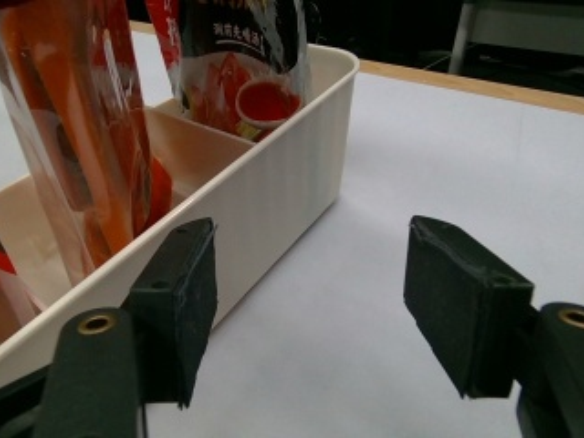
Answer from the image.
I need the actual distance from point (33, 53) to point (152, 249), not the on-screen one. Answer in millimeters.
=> approx. 63mm
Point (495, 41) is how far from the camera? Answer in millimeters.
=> approx. 1518mm
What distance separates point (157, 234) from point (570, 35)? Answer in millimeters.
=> approx. 1735mm
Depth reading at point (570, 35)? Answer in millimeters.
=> approx. 1392mm
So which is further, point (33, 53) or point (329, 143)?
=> point (329, 143)
